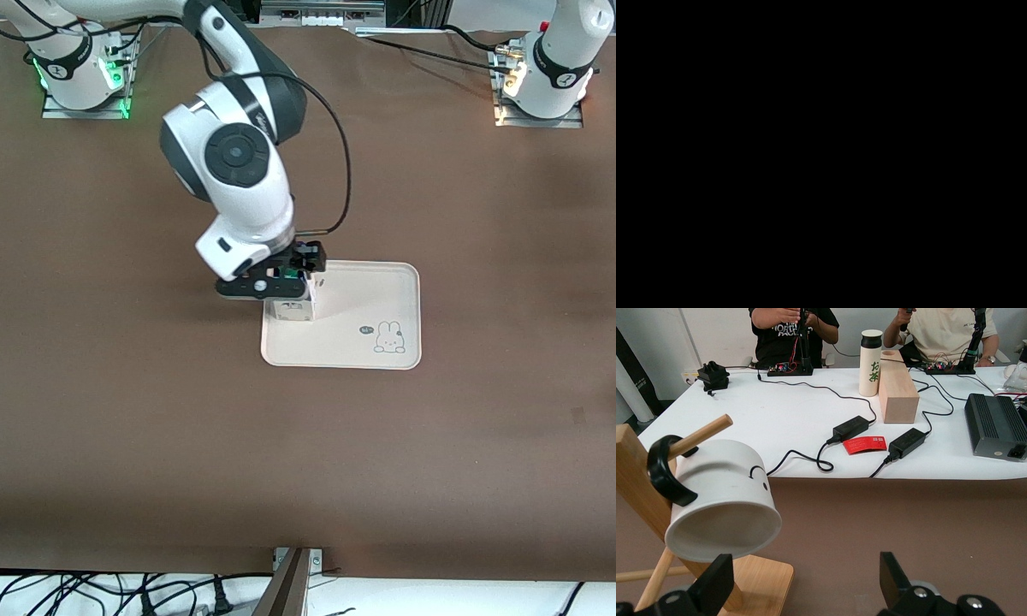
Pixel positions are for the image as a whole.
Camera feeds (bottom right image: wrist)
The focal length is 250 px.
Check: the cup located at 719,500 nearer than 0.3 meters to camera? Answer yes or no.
Yes

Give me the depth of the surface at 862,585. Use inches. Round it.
~16 inches

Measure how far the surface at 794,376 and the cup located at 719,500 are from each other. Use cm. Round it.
~96 centimeters

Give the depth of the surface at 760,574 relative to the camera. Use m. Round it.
~0.43 meters

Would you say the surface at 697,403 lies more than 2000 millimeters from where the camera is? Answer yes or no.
No

